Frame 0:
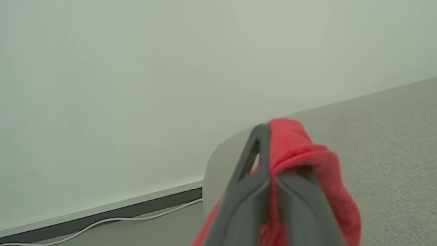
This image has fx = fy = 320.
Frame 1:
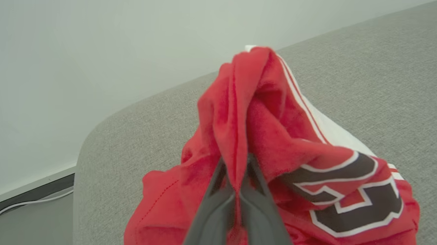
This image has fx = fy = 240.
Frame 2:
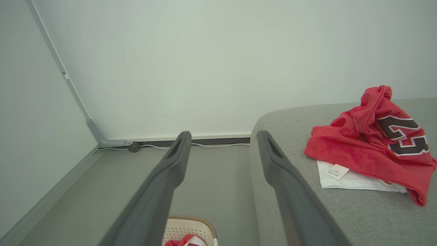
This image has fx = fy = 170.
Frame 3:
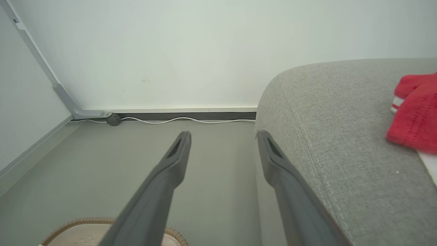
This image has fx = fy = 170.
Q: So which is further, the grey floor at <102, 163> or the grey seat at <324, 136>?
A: the grey floor
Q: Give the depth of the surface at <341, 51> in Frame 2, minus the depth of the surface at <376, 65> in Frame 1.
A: 15.7 inches
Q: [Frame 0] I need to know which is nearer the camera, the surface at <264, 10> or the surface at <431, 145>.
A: the surface at <431, 145>
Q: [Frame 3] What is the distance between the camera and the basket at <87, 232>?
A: 12.5 inches
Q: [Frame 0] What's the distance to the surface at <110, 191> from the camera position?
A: 35.8 inches
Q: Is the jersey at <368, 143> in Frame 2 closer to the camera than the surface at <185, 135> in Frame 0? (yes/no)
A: yes
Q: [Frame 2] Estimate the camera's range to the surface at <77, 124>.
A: 33.3 inches
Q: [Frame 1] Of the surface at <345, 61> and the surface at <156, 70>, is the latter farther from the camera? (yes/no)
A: yes
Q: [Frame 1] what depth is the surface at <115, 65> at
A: 21.9 inches
